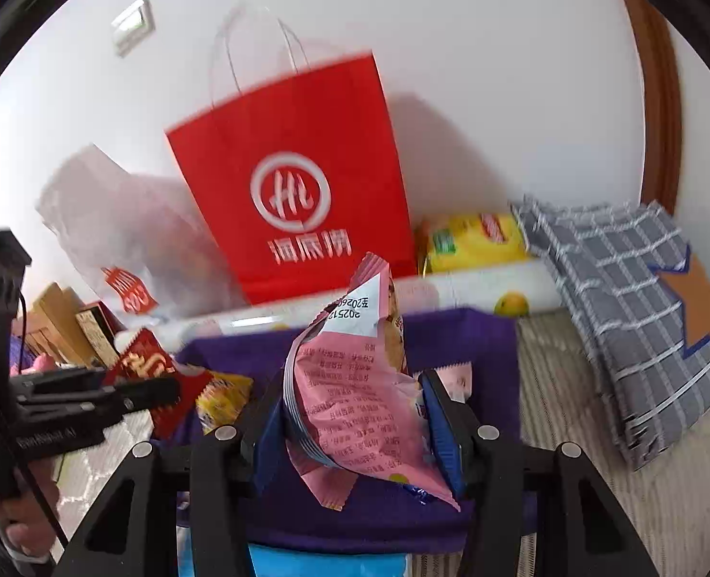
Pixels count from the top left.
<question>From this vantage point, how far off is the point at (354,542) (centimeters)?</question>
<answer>13.5</answer>
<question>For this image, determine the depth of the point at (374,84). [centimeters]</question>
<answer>20.0</answer>
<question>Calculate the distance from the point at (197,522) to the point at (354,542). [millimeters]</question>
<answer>149</answer>
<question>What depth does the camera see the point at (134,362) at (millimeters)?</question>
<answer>150</answer>
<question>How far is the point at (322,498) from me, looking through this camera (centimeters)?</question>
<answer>10.3</answer>
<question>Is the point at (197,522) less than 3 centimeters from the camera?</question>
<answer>no</answer>
